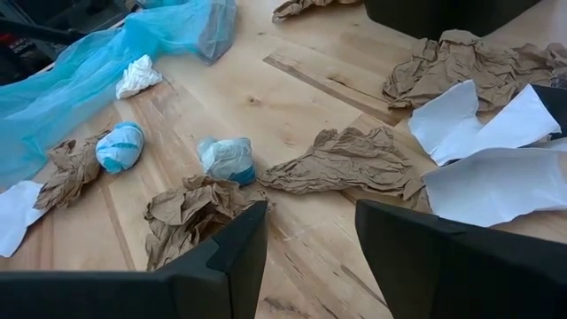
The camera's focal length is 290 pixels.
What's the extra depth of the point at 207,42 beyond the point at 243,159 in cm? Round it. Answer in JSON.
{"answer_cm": 16}

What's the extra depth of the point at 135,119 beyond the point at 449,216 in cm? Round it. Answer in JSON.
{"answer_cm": 20}

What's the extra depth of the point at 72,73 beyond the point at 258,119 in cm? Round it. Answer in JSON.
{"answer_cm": 18}

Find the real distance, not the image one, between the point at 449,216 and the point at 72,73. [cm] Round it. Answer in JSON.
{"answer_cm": 56}

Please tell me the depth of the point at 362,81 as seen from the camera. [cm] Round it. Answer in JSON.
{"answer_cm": 27}

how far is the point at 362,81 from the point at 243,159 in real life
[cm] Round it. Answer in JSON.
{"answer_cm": 14}

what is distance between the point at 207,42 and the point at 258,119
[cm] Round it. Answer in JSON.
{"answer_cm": 17}

